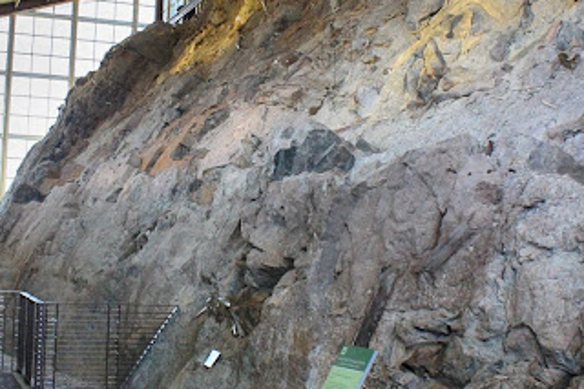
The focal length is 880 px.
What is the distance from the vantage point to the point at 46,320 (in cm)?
1200

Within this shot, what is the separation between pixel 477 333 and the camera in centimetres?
771

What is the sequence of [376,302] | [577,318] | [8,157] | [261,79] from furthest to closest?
1. [8,157]
2. [261,79]
3. [376,302]
4. [577,318]

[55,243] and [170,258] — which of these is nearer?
[170,258]

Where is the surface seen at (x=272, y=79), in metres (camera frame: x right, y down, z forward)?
(-0.41, -2.46, 18.68)

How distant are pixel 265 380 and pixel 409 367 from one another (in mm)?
2112

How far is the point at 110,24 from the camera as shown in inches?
1686

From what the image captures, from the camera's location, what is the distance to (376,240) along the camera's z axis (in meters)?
9.63

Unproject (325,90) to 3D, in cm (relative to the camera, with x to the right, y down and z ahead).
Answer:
(60, -188, 1579)

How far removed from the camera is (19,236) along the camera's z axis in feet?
83.6

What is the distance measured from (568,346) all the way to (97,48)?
38747 mm

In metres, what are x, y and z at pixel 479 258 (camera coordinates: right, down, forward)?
(1.72, 0.58, 8.26)

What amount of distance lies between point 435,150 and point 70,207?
48.7 ft

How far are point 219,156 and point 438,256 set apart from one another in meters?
8.42

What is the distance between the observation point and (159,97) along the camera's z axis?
25473mm

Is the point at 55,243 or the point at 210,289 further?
the point at 55,243

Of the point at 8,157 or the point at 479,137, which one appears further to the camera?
the point at 8,157

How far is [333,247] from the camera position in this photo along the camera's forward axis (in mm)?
10198

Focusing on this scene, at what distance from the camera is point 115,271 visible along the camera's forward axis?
16.3 metres

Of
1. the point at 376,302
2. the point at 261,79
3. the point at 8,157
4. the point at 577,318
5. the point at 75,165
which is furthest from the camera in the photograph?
the point at 8,157

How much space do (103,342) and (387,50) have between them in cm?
679

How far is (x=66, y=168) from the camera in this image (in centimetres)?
2874

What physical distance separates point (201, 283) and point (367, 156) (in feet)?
10.1
